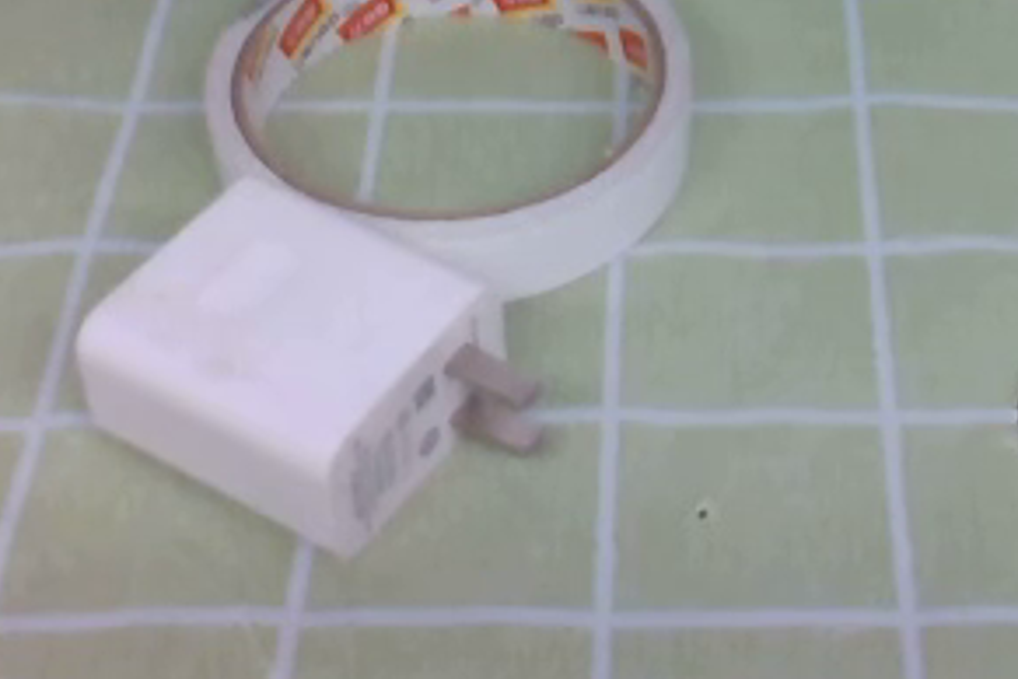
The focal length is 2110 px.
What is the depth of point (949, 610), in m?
0.347
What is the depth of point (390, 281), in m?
0.359
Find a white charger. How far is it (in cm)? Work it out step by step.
Position in the image: (288, 358)
Edges: (246, 502), (386, 240)
Span in pixels = √((386 - 246)² + (502 - 240)²) = 297 px
Real span ≈ 4.9 cm
Distance = focal length · real span / span in pixels = 2110 · 4.9 / 297 = 34.8 cm
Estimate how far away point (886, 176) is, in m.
0.425
